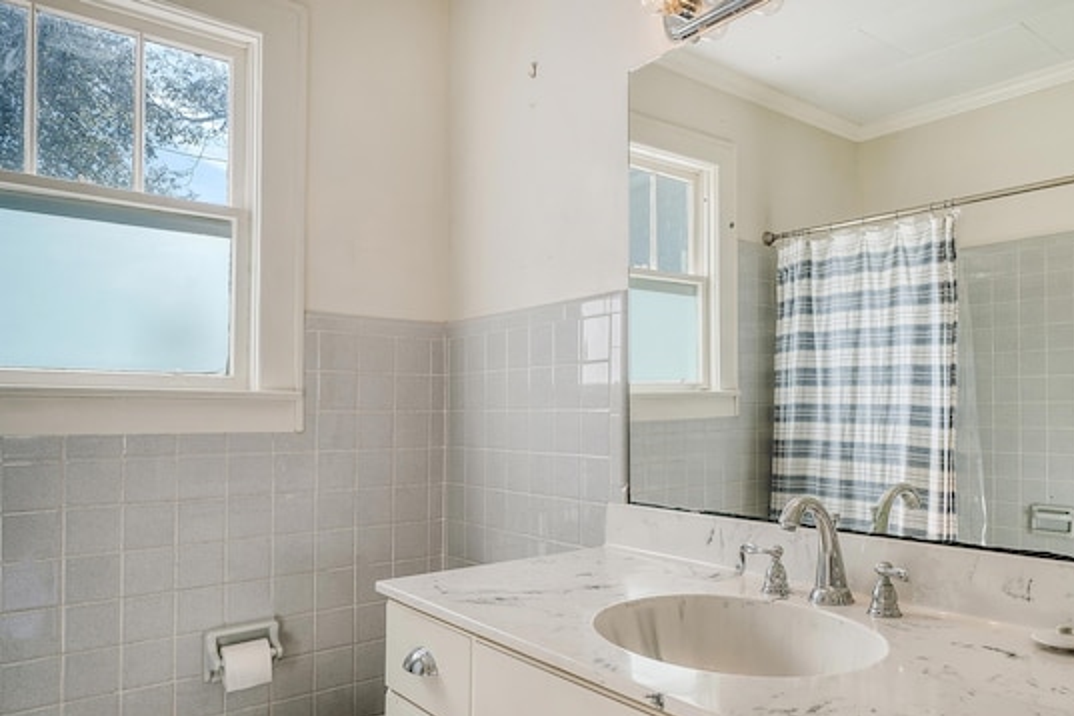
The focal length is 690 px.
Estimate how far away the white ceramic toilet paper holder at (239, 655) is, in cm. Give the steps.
Edge pixels: (203, 654), (284, 654)
Actual size ≈ 20.7 cm
Apparent size = 284 - 203 = 81 px
Depth = focal length × actual size / apparent size = 690 × 20.7 / 81 = 176.3 cm
